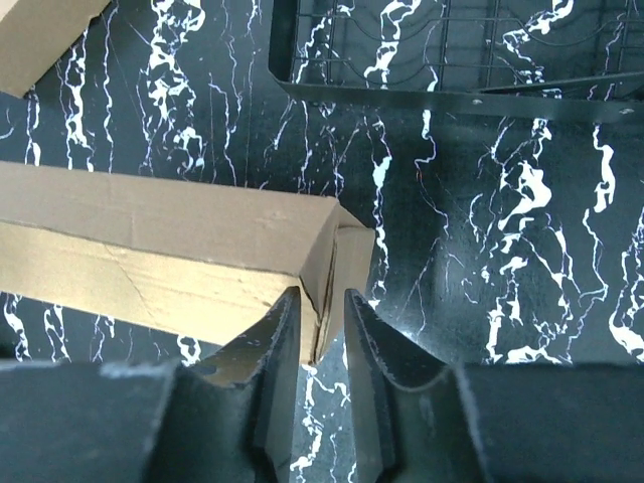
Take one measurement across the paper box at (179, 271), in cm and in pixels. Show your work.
Real span ~ 7.4 cm
Opposite edges: (173, 332), (189, 182)
Apparent span = sqrt((189 - 173)**2 + (332 - 182)**2) = 151 px
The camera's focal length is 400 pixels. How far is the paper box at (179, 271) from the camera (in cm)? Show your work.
Distance from the camera = focal length * real span / apparent span = 400 * 7.4 / 151 = 19.6 cm
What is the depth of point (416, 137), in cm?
33.8
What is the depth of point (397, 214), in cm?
34.5
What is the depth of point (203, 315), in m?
0.183
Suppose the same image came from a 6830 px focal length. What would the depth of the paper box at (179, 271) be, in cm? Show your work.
Distance from the camera = focal length * real span / apparent span = 6830 * 7.4 / 151 = 334.7 cm
